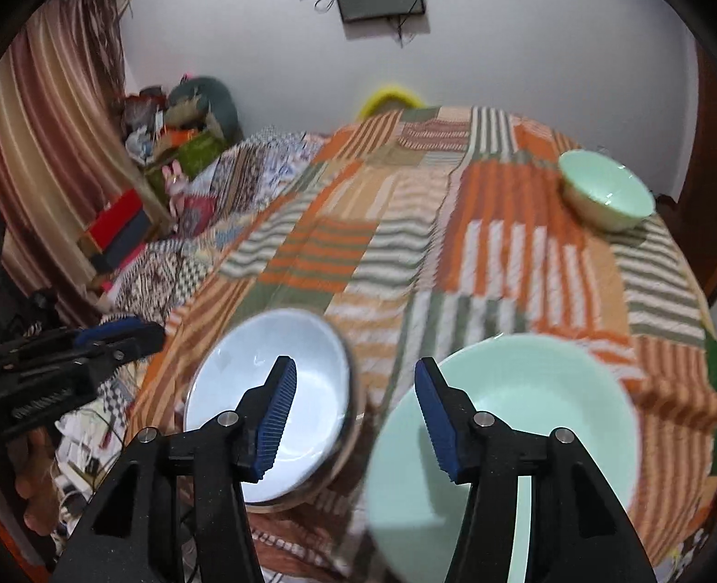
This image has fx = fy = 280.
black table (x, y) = Not visible.
range to the spot at pixel 159,139 = 103 centimetres.
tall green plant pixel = No tall green plant visible.
can see the wide mint-green plate = Yes.
